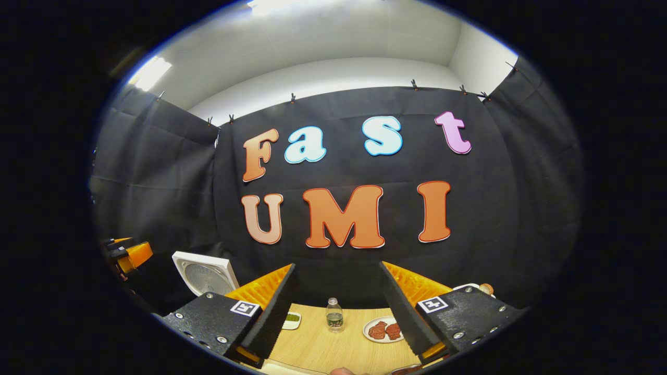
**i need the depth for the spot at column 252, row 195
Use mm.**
894 mm

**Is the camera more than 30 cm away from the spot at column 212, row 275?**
Yes

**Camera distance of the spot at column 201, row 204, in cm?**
82.2 cm

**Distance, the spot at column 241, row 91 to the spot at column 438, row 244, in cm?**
208.4 cm

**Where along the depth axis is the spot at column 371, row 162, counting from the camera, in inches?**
30.0 in

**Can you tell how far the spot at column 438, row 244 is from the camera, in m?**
0.632 m

